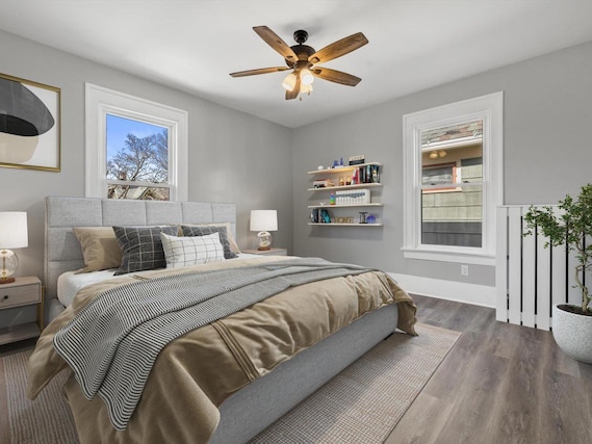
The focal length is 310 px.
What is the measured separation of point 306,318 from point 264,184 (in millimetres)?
3549

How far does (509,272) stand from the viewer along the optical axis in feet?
9.97

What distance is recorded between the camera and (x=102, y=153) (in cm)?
321

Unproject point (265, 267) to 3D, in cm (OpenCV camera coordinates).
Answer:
(-22, 33, 221)

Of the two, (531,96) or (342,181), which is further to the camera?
(342,181)

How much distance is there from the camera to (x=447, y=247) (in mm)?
3871

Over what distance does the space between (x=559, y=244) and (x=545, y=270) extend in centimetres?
47

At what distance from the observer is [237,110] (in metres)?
4.53

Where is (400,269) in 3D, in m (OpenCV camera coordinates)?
(1.42, 0.66, 4.20)

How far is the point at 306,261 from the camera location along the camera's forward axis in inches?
99.4

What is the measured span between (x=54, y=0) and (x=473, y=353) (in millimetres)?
4147

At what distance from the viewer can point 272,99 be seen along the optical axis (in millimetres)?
4122

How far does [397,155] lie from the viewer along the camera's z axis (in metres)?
4.18

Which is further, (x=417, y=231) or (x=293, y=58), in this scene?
(x=417, y=231)

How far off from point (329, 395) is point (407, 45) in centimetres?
301

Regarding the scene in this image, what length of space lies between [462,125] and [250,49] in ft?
8.72

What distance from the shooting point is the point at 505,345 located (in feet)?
8.23

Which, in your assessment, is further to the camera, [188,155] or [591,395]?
[188,155]

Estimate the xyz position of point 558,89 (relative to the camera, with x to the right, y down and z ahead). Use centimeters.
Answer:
(260, -131, 305)

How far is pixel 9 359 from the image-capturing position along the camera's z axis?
2266mm

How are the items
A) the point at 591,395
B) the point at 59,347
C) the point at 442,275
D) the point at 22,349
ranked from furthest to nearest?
1. the point at 442,275
2. the point at 22,349
3. the point at 591,395
4. the point at 59,347

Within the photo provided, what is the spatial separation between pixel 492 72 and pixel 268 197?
3.32 metres

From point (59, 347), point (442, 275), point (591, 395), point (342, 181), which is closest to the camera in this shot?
point (59, 347)
